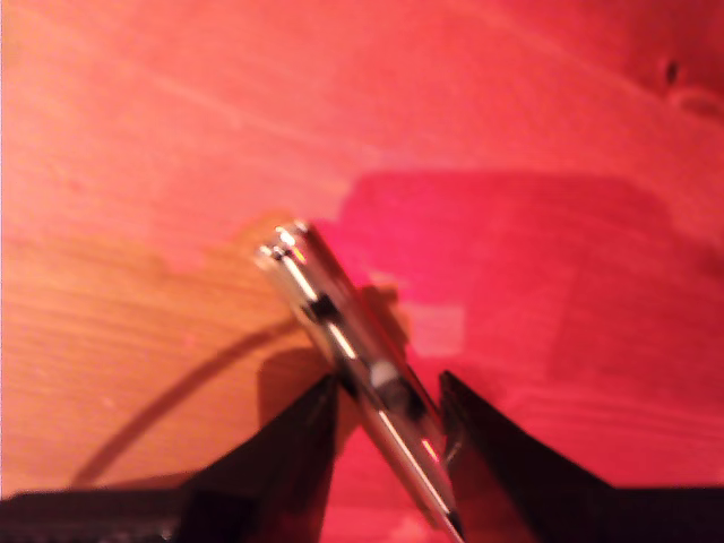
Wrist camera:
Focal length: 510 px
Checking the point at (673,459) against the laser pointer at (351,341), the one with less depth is the laser pointer at (351,341).
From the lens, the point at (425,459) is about 13.6 cm away.
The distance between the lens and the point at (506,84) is 14.6 cm.
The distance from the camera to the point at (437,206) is 14.5 cm.
